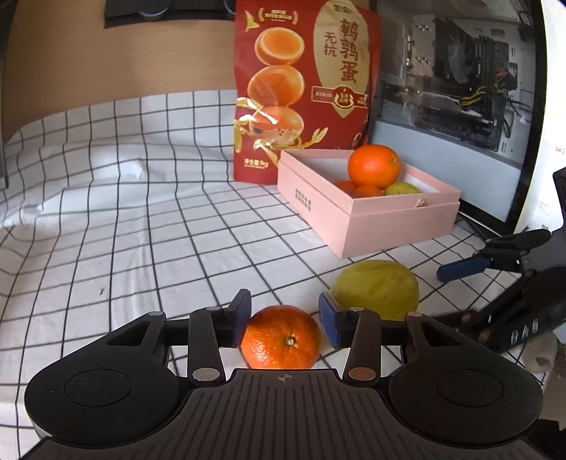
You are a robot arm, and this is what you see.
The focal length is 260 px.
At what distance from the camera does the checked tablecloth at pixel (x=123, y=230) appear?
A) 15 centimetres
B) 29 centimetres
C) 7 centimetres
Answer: B
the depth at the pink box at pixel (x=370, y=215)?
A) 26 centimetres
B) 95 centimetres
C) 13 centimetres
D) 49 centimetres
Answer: A
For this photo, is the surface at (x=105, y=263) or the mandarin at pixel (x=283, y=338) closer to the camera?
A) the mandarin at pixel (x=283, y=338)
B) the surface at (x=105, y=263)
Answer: A
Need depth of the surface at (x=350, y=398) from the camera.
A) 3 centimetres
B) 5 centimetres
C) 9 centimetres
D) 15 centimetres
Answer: B
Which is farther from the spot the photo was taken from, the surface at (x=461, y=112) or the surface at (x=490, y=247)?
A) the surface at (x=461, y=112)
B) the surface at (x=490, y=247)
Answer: A
